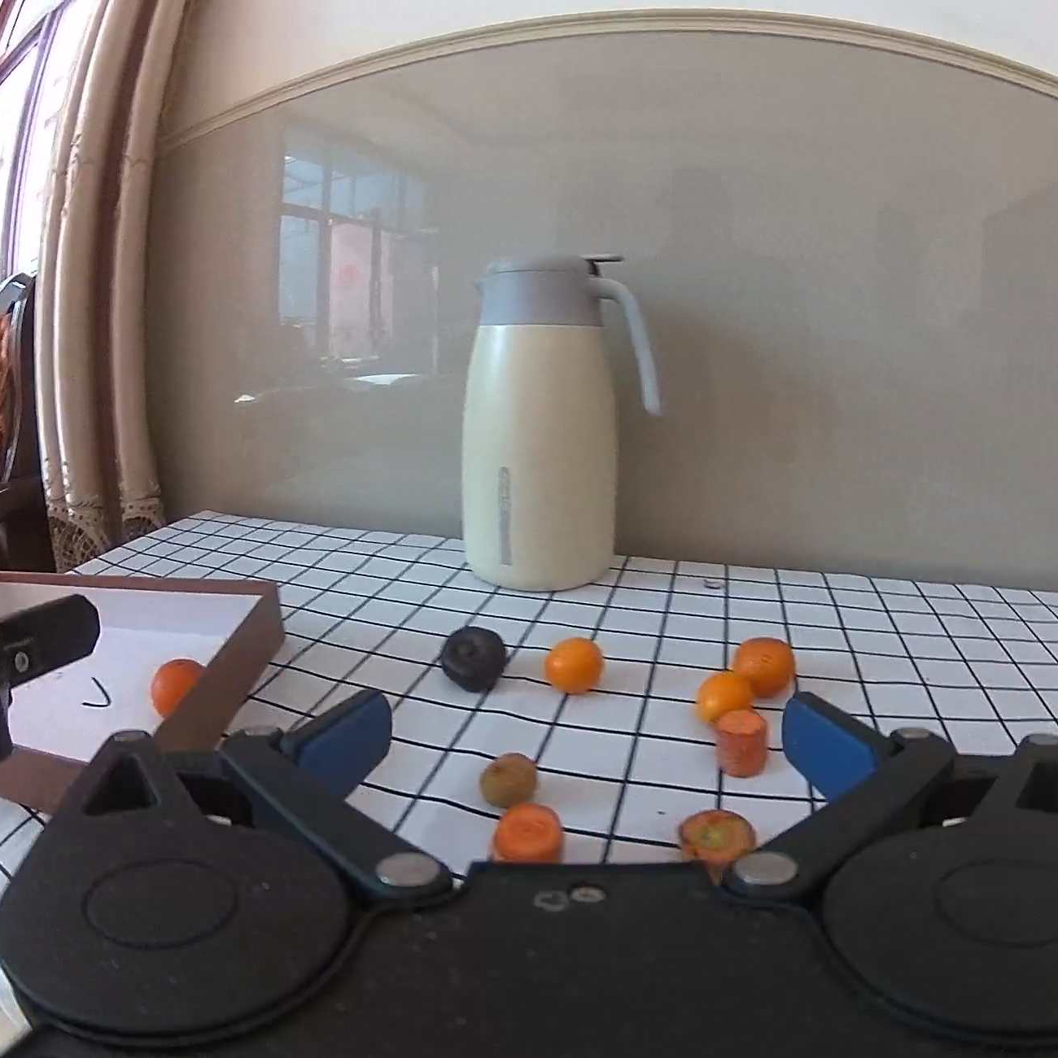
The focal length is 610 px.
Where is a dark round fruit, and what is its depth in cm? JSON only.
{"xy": [474, 655], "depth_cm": 36.1}
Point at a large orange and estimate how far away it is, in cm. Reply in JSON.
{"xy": [723, 692], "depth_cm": 32.3}
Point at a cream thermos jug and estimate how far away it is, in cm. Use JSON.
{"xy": [538, 398], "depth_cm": 45.1}
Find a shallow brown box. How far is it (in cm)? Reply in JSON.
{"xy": [136, 637], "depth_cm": 37.0}
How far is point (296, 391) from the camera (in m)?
0.64
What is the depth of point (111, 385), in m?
0.60
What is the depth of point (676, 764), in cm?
30.1
